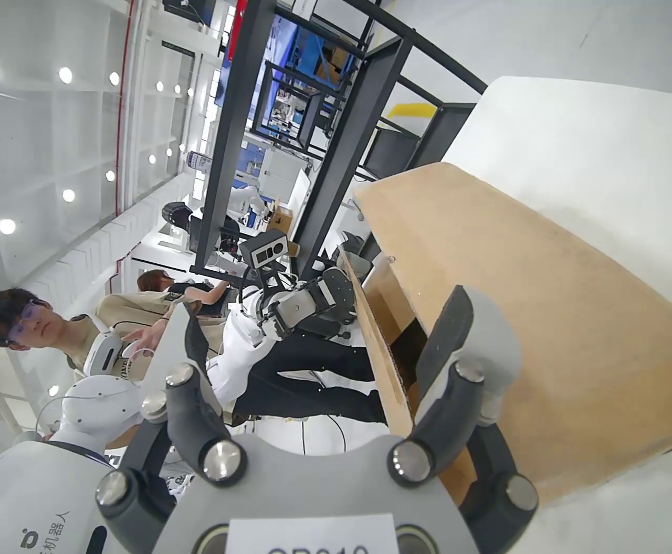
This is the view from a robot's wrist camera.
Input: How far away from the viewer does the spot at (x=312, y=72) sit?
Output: Approx. 92.5 in.
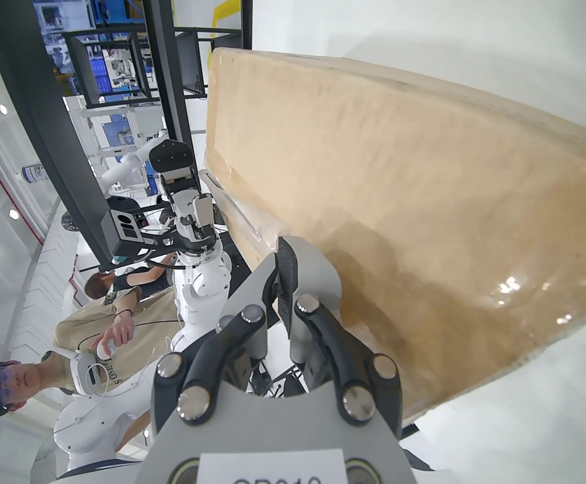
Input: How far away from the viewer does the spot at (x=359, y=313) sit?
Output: Approx. 4.7 in.
